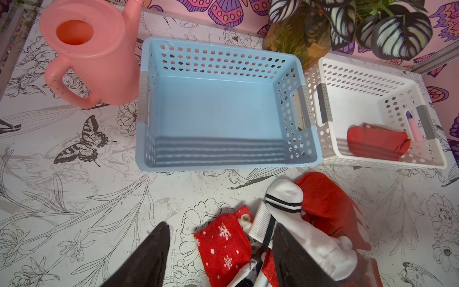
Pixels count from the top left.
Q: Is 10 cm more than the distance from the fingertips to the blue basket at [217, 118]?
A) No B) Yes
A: A
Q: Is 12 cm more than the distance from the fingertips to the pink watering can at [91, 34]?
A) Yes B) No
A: B
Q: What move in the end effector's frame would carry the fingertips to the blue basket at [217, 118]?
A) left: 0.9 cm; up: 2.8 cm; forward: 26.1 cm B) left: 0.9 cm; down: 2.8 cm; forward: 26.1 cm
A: B
